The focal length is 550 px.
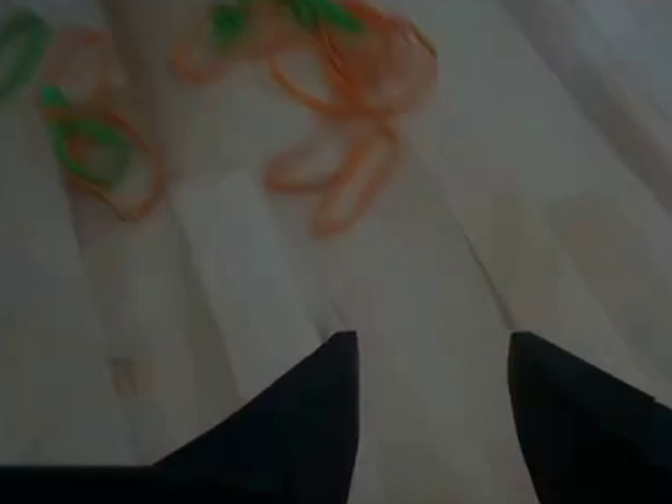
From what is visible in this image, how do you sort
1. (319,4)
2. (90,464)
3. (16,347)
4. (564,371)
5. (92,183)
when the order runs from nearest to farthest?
(564,371) → (90,464) → (16,347) → (92,183) → (319,4)

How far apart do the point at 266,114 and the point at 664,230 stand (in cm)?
23.4

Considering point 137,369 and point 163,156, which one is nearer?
point 137,369

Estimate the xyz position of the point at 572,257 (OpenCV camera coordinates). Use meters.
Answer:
(0.126, 0.003, 0.282)

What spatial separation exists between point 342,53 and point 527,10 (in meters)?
0.14

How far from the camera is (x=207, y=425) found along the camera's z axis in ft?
0.81

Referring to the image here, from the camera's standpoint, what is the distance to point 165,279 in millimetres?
277

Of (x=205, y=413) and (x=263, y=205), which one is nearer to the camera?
(x=205, y=413)

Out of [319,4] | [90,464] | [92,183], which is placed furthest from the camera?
[319,4]

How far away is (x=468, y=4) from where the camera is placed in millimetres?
371

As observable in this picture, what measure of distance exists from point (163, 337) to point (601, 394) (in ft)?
0.73

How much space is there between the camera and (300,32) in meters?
0.35

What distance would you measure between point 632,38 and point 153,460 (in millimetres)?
383

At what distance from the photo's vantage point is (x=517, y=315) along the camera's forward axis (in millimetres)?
267

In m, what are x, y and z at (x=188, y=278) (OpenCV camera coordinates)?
(-0.071, 0.013, 0.277)

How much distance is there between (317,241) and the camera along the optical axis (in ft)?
0.94

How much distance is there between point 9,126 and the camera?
1.050ft

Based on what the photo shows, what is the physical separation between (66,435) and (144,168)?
0.457ft

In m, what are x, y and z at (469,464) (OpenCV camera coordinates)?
(0.059, 0.093, 0.236)

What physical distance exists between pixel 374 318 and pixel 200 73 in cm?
18.5

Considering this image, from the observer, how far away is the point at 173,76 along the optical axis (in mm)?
337

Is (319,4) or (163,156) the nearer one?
(163,156)

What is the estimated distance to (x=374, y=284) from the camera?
0.28m
